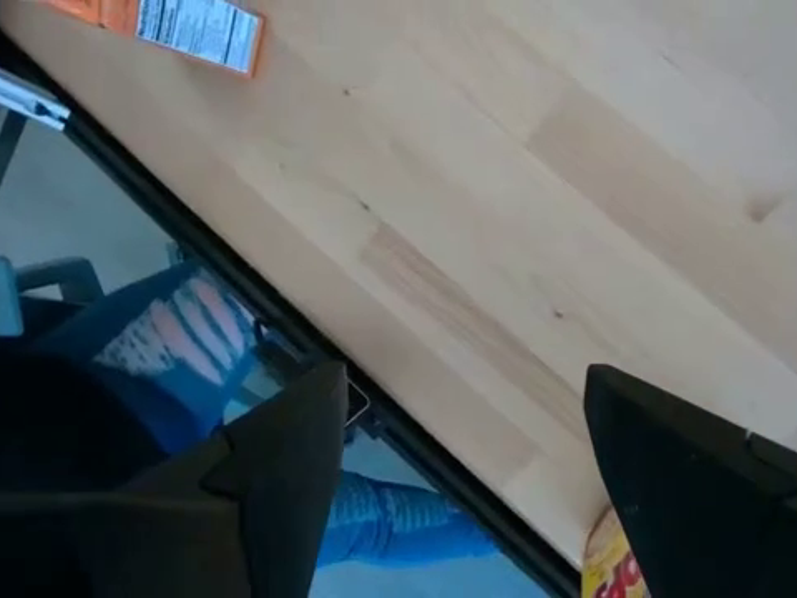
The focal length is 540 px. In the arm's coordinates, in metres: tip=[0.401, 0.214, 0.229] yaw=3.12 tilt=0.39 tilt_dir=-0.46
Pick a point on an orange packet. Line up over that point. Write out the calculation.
Orange packet: at (203, 27)
Spot straight below the gripper: (574, 255)
Error right in the image: about -0.211 m
Error up in the image: about 0.132 m
Image right, in the arm's axes = (cos(yaw), sin(yaw)) = (cos(3.12), sin(3.12)) = (-1.000, 0.022)
Image up, in the arm's axes = (-sin(yaw), cos(yaw)) = (-0.022, -1.000)
Move = error right * image right + error up * image up = -0.211 * (-1.000, 0.022) + 0.132 * (-0.022, -1.000) = (0.208, -0.137) m
New position = tip + move = (0.401, 0.214) + (0.208, -0.137) = (0.609, 0.077) m
Distance to move = sqrt(0.208^2 + (-0.137)^2) = 0.249 m
Lined up before the move (within 0.02 m)? 0.249 >= 0.02, so no
